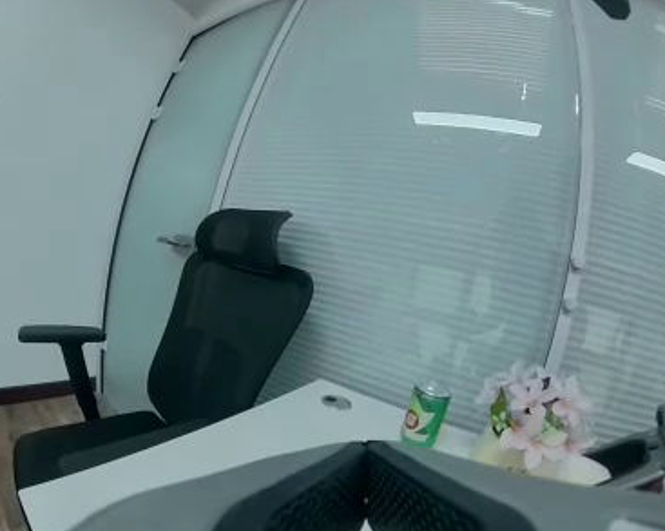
Prompt: is point <560, 149> closer than 100 cm to the camera
Yes or no?
Response: Yes

Prompt: For the log: distance between point <363, 149> and point <493, 218>? I need it in cm.
Response: About 41.4 cm apart.

Prompt: At what distance from the camera does point <310, 223> appear? I need it in cm.
Response: Approximately 82.0 cm.

Prompt: As seen in the photo, which lies farther from the camera: point <493, 218> or point <363, 149>?
Response: Point <363, 149> is further away.

Prompt: dist point <607, 214> to point <461, 513>? I need it in cm.
Response: Somewhere around 76.9 cm.

Prompt: Give me the range from the camera to point <607, 214>. I need it in cm.
Response: I'd estimate 46.8 cm.

Prompt: Let me check the distance from point <310, 223> to point <336, 247>. I need it in cm.
Response: Looks like 11.5 cm.

Prompt: Let me know the depth of point <336, 247>. I need it in cm.
Response: About 77.1 cm from the camera.

